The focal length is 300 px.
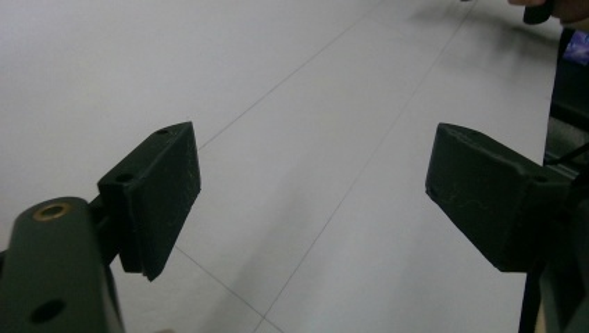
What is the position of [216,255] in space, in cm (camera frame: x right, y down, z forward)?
(-4.0, 4.5, 15.2)

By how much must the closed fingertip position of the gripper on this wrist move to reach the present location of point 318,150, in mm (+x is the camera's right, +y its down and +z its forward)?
(12, -6, 98)

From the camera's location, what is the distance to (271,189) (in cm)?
18.1

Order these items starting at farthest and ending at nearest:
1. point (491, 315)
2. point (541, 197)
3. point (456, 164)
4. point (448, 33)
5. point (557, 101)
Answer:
point (557, 101) → point (448, 33) → point (491, 315) → point (456, 164) → point (541, 197)

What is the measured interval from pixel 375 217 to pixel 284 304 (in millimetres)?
74

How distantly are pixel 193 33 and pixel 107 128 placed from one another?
12.4cm

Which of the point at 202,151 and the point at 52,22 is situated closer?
the point at 202,151

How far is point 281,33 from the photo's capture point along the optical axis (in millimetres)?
287

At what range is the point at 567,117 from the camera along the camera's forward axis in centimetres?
65.6

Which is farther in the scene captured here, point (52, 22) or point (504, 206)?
point (52, 22)

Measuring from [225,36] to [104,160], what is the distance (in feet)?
0.510

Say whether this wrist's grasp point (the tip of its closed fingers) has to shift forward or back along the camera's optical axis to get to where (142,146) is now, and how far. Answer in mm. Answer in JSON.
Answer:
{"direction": "back", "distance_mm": 23}

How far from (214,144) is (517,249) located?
164 mm

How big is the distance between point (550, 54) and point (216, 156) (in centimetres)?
39.3

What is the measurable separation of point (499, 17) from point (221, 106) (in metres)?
0.390

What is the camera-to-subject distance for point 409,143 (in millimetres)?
222

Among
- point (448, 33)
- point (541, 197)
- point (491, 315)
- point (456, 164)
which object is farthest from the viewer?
point (448, 33)

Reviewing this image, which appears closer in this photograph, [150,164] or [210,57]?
[150,164]

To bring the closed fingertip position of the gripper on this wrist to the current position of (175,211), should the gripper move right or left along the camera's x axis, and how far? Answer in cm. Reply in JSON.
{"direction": "left", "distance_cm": 3.9}

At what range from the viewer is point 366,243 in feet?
0.553

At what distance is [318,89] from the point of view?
245mm

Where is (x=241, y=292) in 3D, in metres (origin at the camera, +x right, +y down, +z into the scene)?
(-0.025, 0.060, 0.143)

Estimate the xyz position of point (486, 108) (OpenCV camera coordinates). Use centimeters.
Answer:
(16.9, -5.1, 26.3)

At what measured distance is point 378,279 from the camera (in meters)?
0.157

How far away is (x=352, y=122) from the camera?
0.227 m

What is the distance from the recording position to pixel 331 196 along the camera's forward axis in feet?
0.603

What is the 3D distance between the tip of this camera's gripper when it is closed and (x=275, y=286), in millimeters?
76
